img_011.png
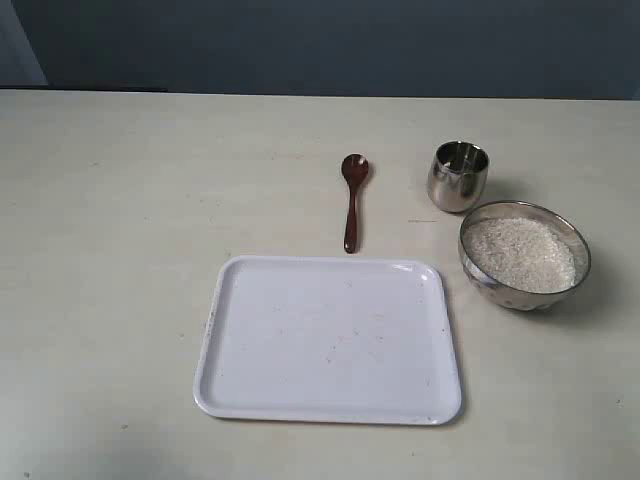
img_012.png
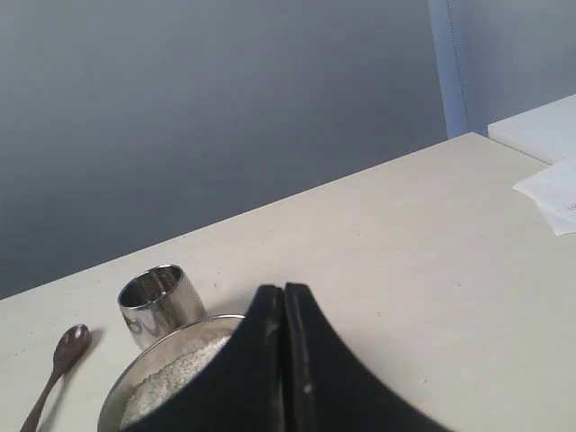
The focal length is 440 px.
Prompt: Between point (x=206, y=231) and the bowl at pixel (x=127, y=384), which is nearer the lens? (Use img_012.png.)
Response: The bowl at pixel (x=127, y=384).

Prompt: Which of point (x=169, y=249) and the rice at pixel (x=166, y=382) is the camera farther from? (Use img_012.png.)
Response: Point (x=169, y=249).

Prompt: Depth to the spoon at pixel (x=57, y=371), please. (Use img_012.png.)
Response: Around 0.479 m.

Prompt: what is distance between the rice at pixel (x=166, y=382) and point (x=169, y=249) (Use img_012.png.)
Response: Around 0.328 m.

